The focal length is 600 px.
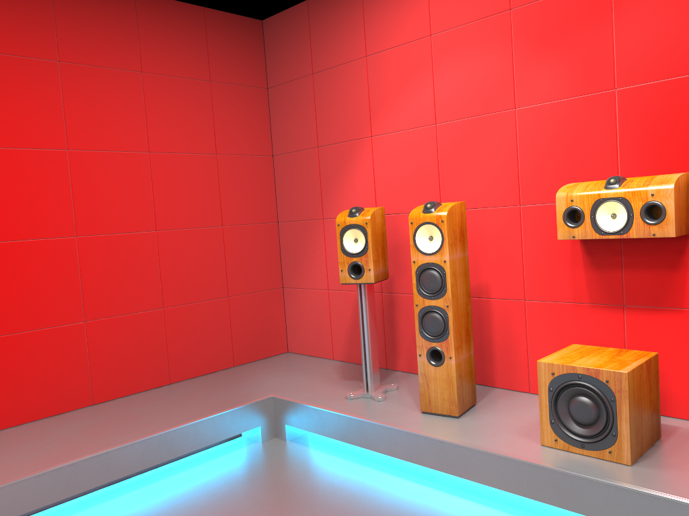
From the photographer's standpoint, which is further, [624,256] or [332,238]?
[332,238]

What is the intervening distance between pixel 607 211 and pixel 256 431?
7.24 ft

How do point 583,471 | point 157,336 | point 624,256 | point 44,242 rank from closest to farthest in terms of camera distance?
point 583,471, point 624,256, point 44,242, point 157,336

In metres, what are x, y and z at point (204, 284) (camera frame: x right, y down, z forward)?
(-0.95, 0.18, 4.06)

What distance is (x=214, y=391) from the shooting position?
3643mm

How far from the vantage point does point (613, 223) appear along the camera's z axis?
2.58m

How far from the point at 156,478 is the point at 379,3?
9.77 feet

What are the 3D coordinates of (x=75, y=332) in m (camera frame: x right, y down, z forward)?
(-1.56, 0.43, 3.45)

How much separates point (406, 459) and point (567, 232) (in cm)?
128

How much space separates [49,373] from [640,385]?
9.82ft

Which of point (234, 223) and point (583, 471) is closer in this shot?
point (583, 471)

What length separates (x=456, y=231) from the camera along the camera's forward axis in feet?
9.47

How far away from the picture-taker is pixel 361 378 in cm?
370

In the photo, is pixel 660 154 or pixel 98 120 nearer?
pixel 660 154

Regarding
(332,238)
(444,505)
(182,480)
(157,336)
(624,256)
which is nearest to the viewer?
(444,505)

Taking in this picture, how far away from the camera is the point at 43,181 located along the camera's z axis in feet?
10.9

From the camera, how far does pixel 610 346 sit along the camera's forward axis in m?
2.85

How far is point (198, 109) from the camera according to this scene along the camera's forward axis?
13.2ft

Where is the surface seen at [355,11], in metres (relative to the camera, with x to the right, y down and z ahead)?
(0.07, -1.56, 3.77)

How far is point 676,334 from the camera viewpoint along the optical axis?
104 inches

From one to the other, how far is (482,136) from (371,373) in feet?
4.71

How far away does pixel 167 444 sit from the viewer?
2.99 metres

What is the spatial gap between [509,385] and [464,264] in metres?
0.79
